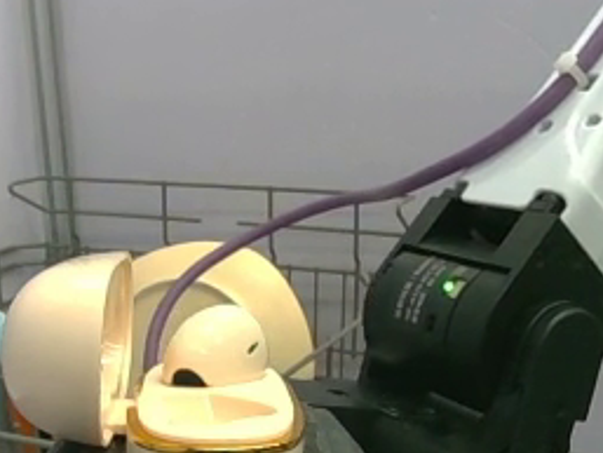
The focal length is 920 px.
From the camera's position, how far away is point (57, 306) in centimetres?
11.7

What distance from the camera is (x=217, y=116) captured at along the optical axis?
950mm

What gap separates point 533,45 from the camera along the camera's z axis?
0.815 meters

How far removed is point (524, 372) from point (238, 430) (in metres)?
0.199

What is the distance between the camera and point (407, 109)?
2.848 feet

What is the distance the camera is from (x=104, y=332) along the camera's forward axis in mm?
121

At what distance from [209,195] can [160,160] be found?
2.74 inches

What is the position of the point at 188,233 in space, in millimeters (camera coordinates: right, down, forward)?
(-121, 8, 986)

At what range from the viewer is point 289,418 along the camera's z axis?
0.404ft

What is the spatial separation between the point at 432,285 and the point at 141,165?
2.345 feet

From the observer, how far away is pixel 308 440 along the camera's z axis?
0.402 feet

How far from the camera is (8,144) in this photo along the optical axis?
0.990 m

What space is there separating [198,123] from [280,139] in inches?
3.74

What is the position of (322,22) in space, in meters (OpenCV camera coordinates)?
(0.018, -0.190, 0.889)

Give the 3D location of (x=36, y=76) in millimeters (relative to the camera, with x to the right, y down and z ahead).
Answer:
(-293, -165, 1017)

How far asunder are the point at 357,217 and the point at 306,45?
170 millimetres

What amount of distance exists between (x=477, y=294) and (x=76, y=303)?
0.684 ft

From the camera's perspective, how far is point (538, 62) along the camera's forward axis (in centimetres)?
81.5
